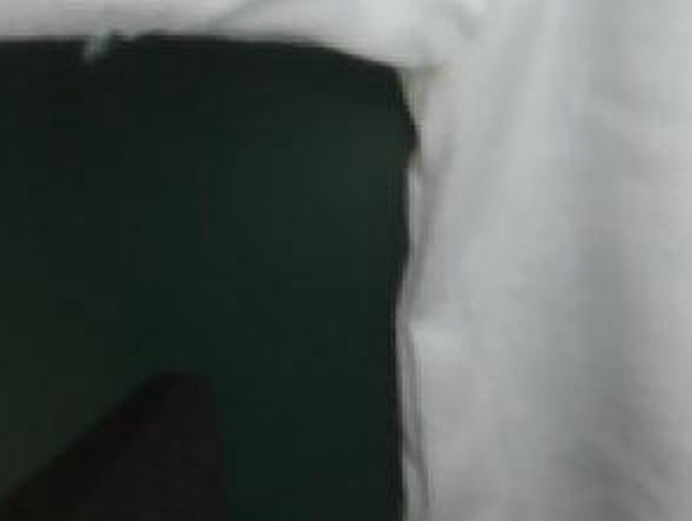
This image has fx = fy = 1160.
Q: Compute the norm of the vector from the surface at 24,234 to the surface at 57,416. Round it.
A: 1 inch.
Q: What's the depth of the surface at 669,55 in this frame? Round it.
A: 6 inches.
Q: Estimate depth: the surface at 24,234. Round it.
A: 7 inches.
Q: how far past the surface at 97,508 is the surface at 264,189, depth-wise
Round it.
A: 3 inches.
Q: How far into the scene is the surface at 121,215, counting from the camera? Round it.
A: 7 inches.
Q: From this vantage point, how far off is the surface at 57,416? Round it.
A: 7 inches.
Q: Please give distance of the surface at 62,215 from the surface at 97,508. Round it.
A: 3 inches.
